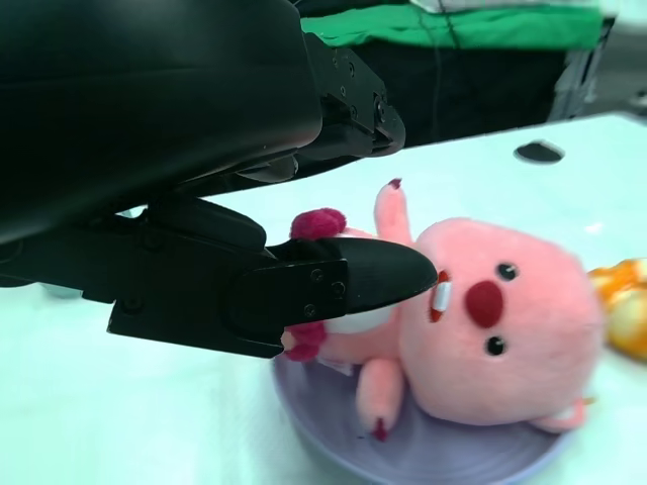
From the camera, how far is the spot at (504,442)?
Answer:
23.6 centimetres
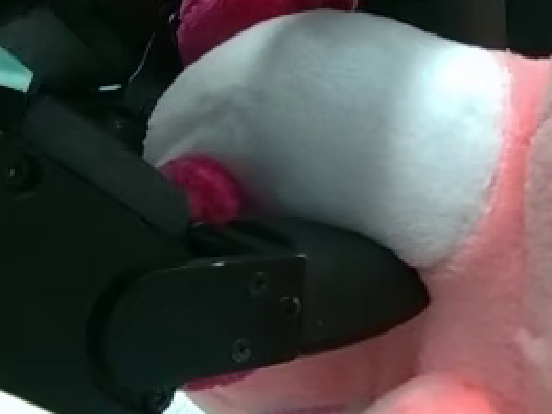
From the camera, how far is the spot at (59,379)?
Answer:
9.4 centimetres
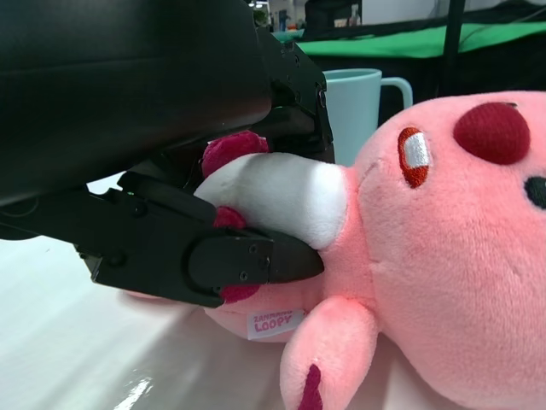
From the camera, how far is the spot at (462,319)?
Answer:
8.9 centimetres
